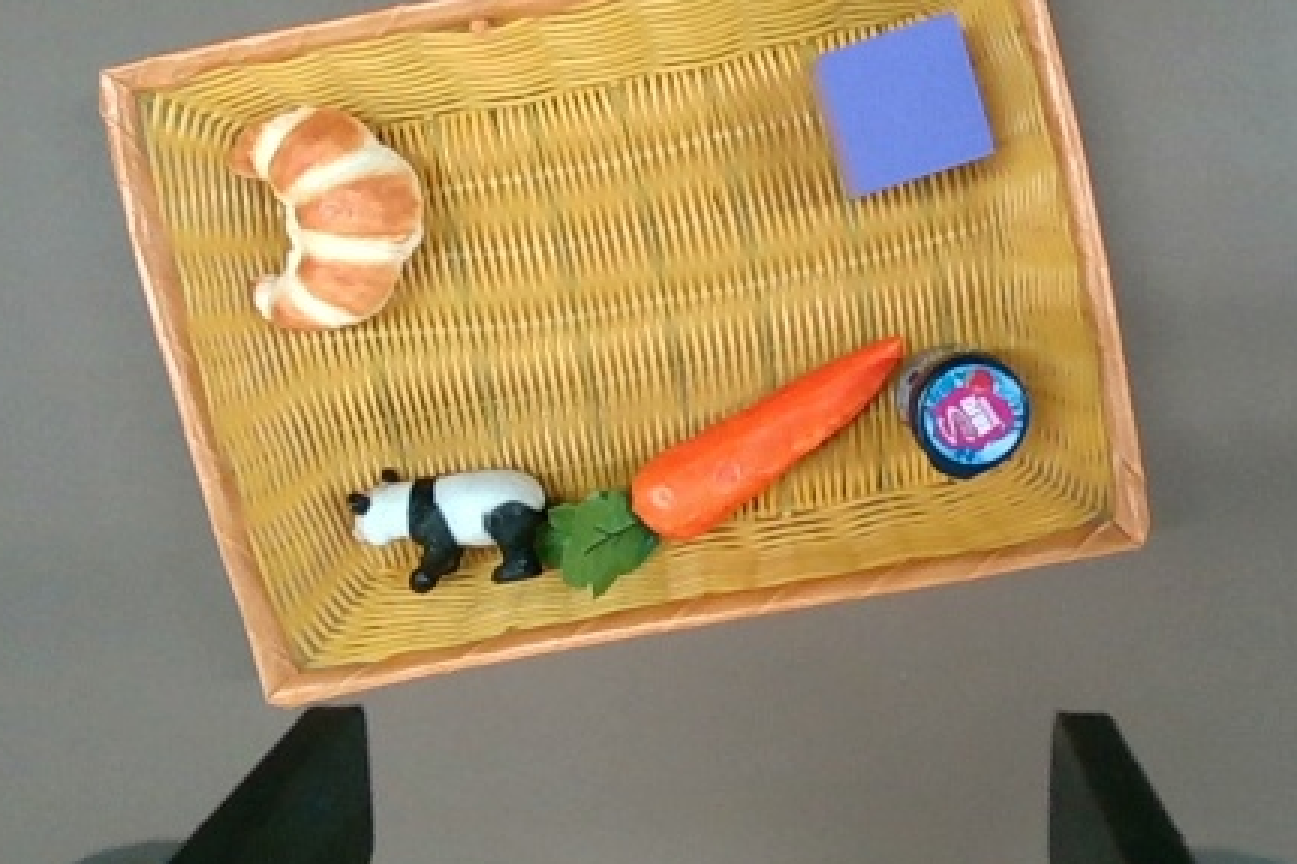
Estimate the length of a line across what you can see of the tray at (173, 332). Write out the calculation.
Real size ~ 39.7 cm
Edges: (177, 396), (1097, 212)
Size in the image = sqrt((1097 - 177)**2 + (396 - 212)**2) = 938 px
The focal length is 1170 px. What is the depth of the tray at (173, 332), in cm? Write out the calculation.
Distance from the camera = focal length * real size / size in the image = 1170 * 39.7 / 938 = 49.5 cm
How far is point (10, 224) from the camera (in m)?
0.550
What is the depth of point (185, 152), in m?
0.512
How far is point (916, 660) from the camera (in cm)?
57.0
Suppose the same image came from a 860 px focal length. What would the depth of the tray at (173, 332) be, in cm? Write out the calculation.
Distance from the camera = focal length * real size / size in the image = 860 * 39.7 / 938 = 36.4 cm
